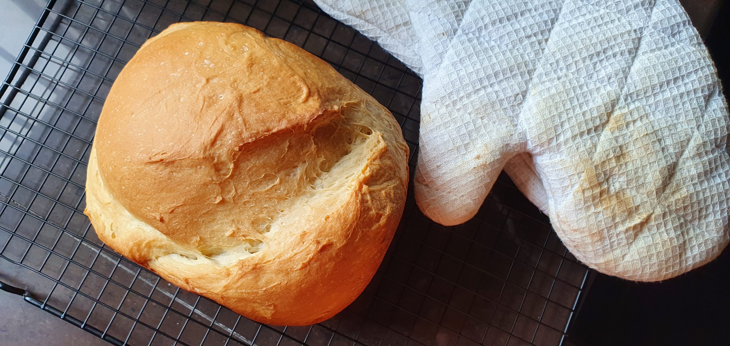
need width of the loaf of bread I'd say 15.6 centimetres.
